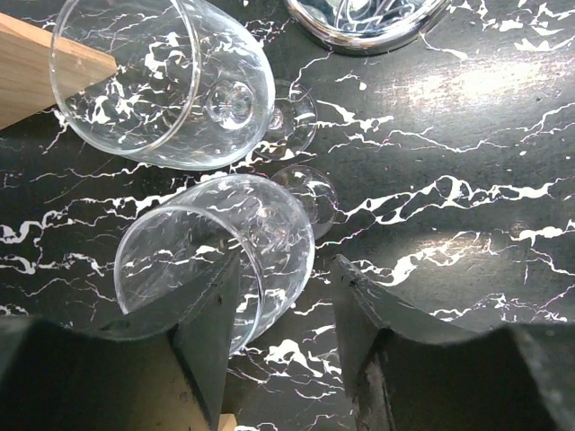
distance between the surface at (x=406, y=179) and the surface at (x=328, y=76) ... 10.8 centimeters
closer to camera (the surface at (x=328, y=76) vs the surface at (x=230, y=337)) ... the surface at (x=230, y=337)
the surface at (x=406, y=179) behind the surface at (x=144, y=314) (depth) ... 20.8 centimeters
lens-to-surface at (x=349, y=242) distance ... 31.1 centimeters
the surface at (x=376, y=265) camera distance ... 30.8 centimeters
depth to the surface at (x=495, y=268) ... 28.2 centimeters
